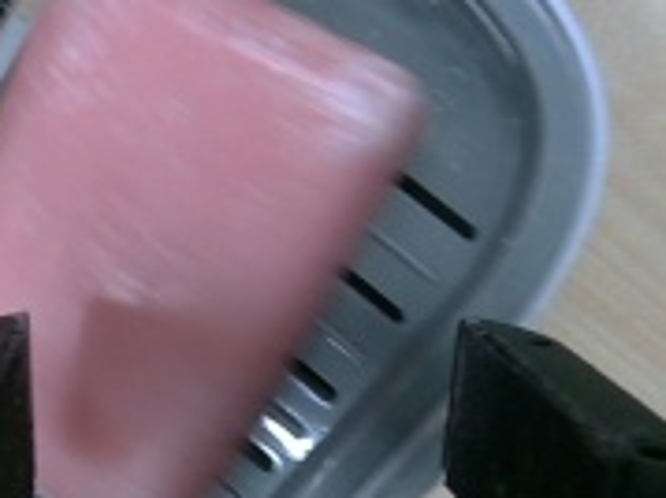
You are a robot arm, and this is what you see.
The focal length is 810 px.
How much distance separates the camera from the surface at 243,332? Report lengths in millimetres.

about 125 millimeters

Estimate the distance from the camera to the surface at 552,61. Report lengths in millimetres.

about 108 millimeters

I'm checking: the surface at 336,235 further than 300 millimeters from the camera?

no

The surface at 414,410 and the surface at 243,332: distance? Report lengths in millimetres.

about 30 millimeters

